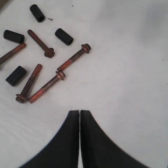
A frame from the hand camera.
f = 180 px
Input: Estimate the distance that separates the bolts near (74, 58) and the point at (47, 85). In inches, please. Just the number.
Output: 2.8
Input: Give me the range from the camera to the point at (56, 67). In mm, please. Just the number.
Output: 329
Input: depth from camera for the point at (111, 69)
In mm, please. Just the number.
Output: 335
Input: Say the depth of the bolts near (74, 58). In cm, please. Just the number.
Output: 32.9
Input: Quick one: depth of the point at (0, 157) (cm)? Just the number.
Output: 27.5
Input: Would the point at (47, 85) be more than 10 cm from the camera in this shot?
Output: yes
